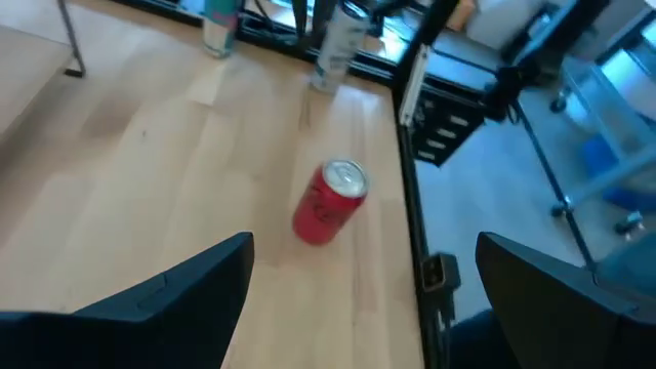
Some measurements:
[INFO] the red can at pixel (338,188) est. width: 2.3 inches.
[INFO] depth at the red can at pixel (338,188): 13.9 inches.
